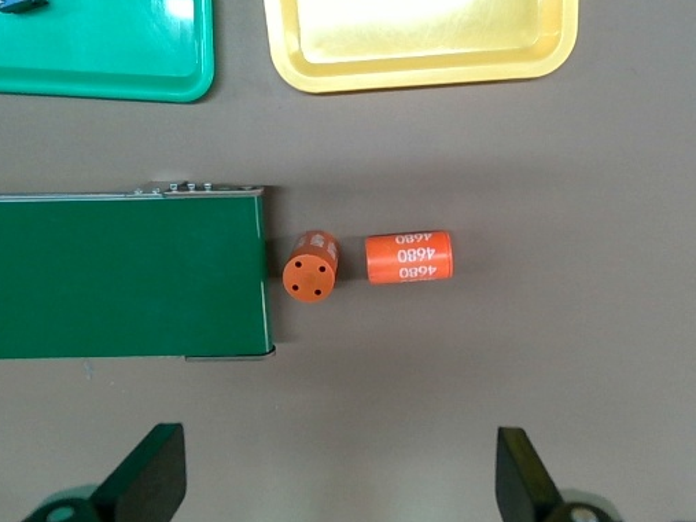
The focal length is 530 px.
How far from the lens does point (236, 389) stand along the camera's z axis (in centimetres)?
59.4

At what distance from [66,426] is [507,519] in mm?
611

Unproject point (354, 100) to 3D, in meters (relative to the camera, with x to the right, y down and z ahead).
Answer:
(0.007, -0.148, 0.489)

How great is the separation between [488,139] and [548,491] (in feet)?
1.392

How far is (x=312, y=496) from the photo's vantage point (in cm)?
63.9

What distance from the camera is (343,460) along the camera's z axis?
62.0cm

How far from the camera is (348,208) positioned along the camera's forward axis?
52.3 cm

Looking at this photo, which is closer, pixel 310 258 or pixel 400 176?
pixel 310 258

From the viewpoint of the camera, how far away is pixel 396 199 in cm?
51.8

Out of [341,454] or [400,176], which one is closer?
[400,176]

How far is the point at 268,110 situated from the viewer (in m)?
0.495

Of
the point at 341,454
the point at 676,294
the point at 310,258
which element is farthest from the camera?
the point at 341,454

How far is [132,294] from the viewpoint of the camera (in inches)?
19.15

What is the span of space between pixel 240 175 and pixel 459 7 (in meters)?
0.253

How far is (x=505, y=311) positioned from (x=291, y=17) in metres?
0.354

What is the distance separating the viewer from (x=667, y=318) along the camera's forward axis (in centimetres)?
54.7

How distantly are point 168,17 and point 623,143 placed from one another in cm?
43.7

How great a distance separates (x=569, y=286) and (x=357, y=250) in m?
0.223

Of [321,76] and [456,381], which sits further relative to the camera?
[456,381]

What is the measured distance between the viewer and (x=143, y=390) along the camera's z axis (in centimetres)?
59.9

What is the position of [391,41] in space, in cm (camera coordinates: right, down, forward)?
(4.0, -19.7, 47.1)

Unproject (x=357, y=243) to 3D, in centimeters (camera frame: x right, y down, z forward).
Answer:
(1.0, -1.7, 53.4)

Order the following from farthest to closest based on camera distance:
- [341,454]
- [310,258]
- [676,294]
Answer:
[341,454]
[676,294]
[310,258]
